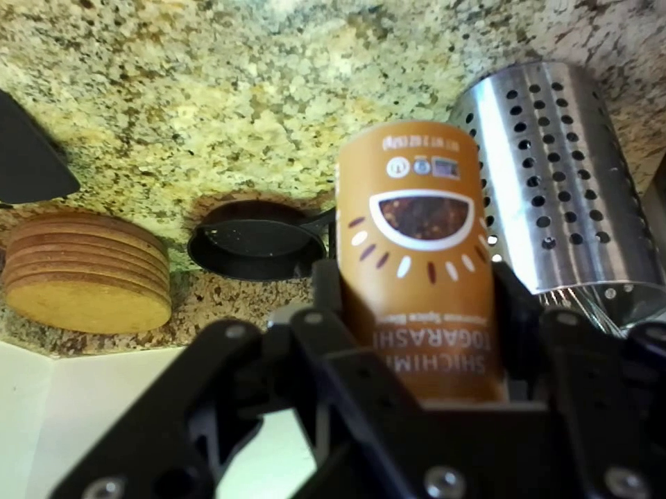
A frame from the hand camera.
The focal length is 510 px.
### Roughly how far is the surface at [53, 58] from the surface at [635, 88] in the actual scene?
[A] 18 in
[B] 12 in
A

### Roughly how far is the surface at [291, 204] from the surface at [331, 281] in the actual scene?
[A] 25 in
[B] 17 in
B

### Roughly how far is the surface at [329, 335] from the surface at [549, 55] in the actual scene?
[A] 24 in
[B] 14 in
B

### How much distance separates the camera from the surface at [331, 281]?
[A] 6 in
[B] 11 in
A

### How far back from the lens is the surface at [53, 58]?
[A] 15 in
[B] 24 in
A

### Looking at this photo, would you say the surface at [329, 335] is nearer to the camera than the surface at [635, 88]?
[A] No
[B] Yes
B

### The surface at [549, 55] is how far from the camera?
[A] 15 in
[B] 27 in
A

